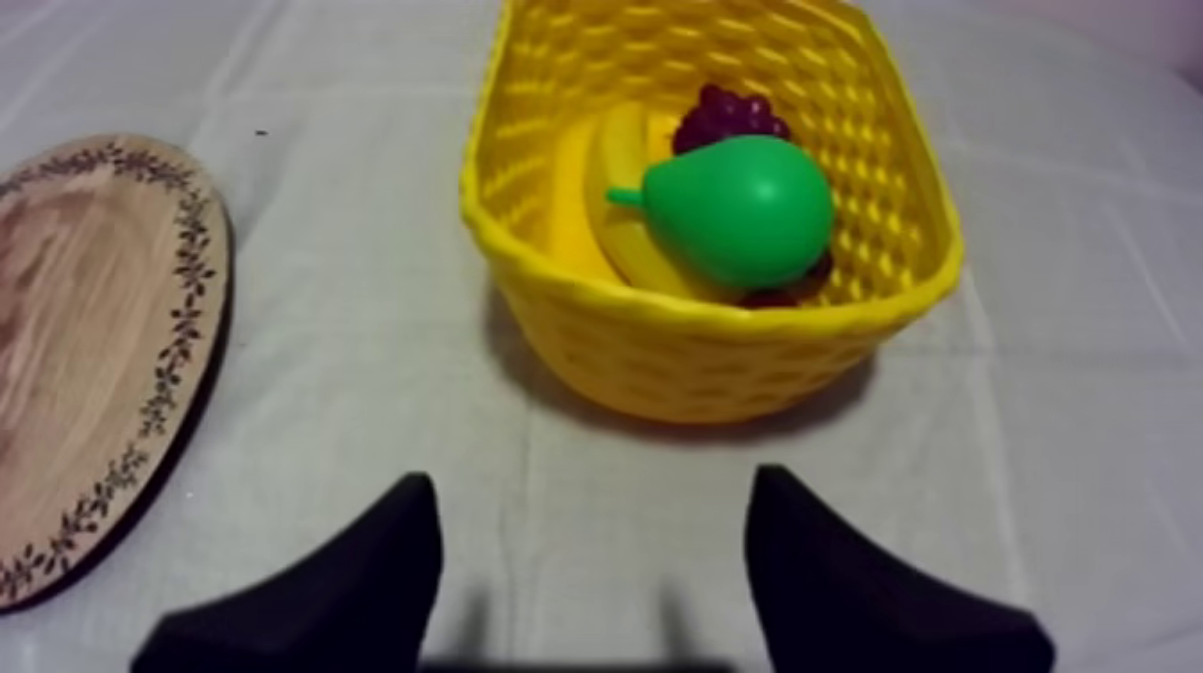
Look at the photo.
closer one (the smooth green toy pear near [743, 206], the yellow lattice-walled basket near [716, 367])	yellow lattice-walled basket
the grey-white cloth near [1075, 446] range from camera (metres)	0.305
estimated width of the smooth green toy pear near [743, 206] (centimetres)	7.5
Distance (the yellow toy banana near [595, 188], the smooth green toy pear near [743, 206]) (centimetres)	9.5
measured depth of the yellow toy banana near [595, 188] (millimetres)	335
